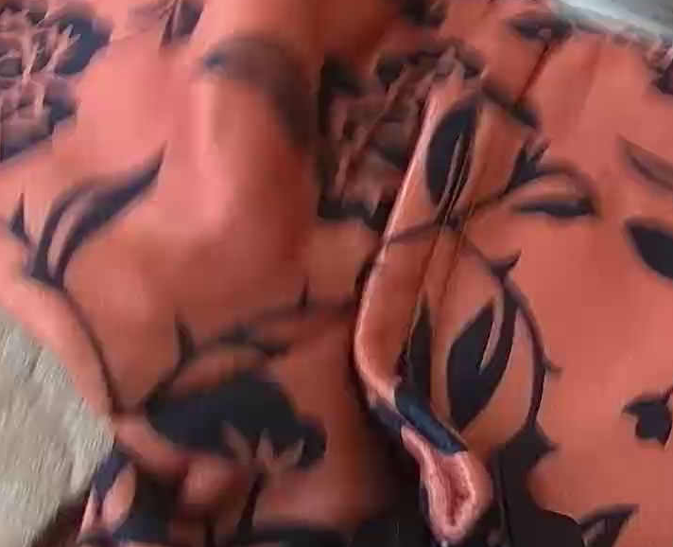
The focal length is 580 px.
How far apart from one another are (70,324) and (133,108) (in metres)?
0.048

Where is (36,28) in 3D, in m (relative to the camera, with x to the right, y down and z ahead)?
(-0.087, -0.068, 0.137)

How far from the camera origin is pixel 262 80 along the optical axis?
0.110 meters

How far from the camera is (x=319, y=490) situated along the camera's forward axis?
0.097 metres

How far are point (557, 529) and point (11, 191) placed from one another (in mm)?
124

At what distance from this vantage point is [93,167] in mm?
111

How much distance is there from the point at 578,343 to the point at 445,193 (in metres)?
0.046

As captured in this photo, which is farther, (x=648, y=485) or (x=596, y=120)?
(x=596, y=120)

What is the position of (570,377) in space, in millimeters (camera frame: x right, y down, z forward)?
(51, 23, 118)

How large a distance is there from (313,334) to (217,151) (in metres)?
0.038

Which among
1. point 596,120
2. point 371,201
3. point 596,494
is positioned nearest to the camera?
point 596,494

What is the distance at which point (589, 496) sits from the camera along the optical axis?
4.11 inches

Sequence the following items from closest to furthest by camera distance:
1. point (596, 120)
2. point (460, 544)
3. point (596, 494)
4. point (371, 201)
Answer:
point (460, 544) < point (596, 494) < point (371, 201) < point (596, 120)

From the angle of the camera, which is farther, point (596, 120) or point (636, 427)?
point (596, 120)

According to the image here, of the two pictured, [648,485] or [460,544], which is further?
[648,485]

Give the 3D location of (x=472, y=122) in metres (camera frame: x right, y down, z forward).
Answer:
(0.034, -0.040, 0.145)

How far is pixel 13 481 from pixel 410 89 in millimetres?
127

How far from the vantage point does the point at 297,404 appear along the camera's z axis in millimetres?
101

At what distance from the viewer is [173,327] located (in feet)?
0.323

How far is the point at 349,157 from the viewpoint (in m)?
0.129

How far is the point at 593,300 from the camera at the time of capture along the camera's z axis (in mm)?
128

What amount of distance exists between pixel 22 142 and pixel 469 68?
11.9cm

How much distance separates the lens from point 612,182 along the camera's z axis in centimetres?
15.0
